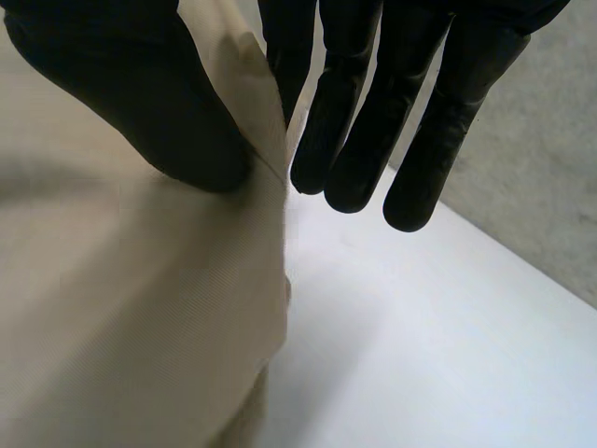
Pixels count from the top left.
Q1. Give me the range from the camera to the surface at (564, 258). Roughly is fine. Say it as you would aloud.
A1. fifty-eight centimetres

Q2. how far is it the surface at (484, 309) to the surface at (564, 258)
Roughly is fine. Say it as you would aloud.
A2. twenty-four centimetres

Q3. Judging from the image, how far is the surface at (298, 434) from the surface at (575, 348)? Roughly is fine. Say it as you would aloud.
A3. thirty-nine centimetres

